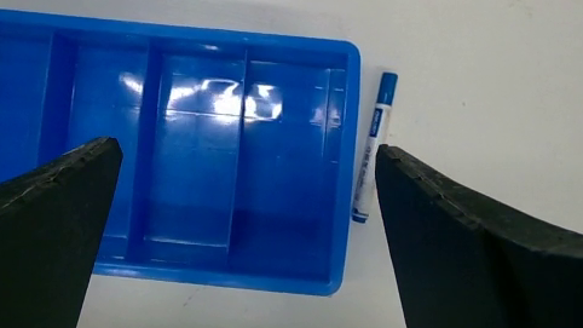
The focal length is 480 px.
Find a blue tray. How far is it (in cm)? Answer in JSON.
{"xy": [232, 125], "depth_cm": 45.2}
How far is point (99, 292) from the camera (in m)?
0.44
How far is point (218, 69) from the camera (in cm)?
45.5
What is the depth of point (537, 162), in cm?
45.8
